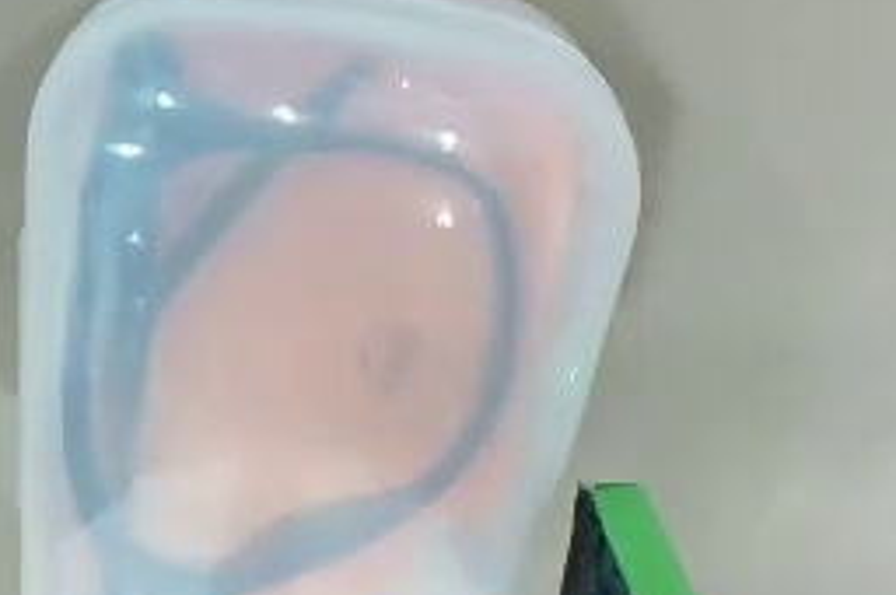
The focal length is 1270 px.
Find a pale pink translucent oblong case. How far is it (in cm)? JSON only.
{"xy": [316, 453], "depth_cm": 15.0}
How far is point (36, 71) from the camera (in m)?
0.143
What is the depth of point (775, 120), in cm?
14.0
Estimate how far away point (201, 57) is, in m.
0.130
